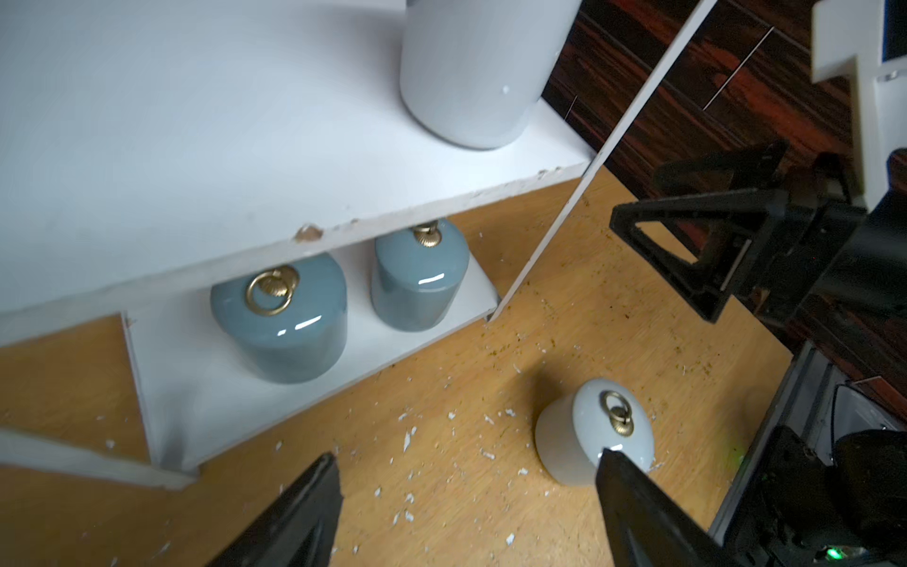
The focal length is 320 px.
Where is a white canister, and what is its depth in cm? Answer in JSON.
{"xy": [480, 48], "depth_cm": 13.2}
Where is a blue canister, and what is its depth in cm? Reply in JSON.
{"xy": [278, 310], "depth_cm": 18.1}
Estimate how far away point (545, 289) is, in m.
0.417
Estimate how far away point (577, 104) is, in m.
0.682
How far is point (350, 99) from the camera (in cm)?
16.1
